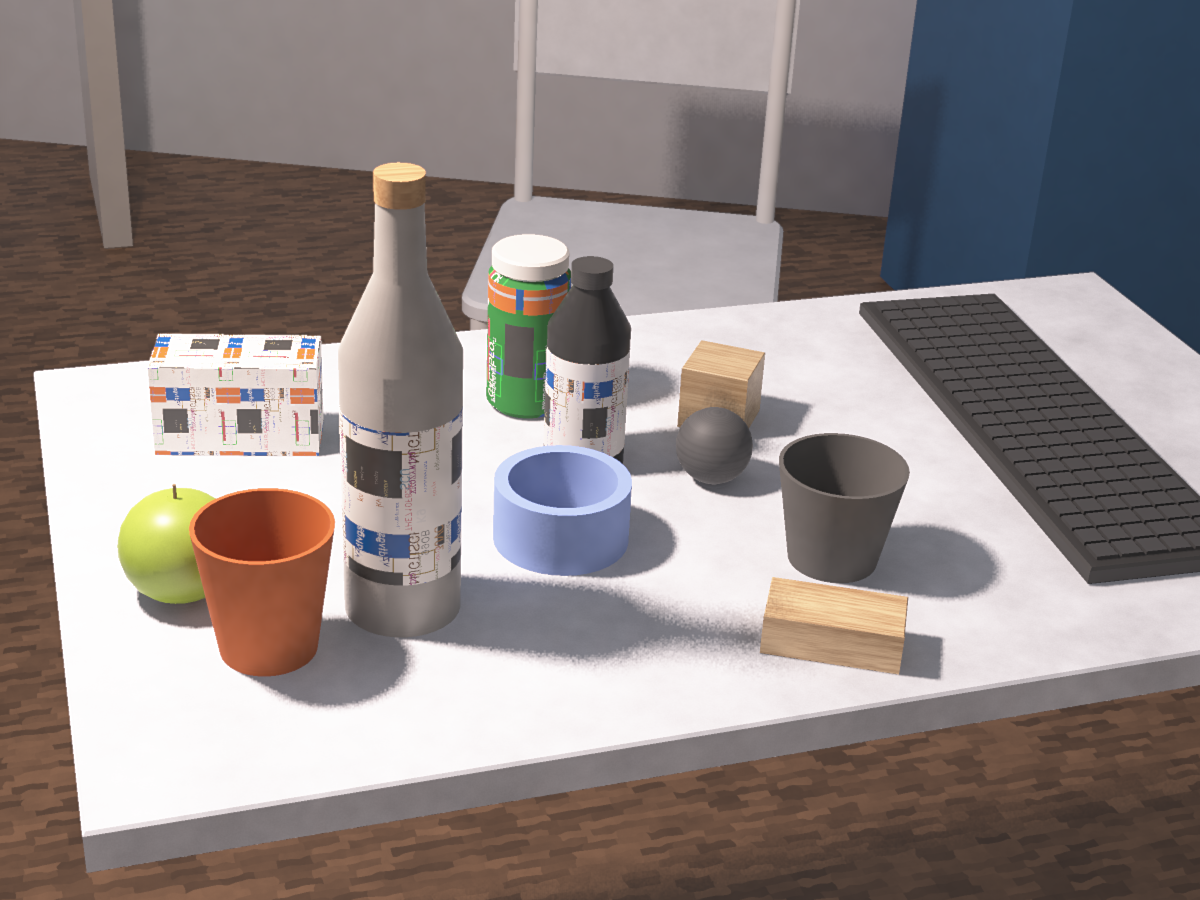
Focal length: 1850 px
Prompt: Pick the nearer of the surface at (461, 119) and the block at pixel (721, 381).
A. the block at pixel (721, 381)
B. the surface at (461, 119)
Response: A

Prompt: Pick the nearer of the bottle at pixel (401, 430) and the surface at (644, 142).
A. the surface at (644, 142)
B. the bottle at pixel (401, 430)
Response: B

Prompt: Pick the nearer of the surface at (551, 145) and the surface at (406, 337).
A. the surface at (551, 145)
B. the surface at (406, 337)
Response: B

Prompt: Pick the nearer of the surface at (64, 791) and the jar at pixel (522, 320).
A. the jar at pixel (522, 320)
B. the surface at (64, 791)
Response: A

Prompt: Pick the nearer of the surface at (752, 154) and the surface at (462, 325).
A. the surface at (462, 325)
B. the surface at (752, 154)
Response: A

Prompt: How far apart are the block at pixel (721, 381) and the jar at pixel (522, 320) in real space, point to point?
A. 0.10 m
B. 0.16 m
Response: B

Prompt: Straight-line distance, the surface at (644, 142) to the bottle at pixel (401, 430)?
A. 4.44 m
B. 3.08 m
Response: B

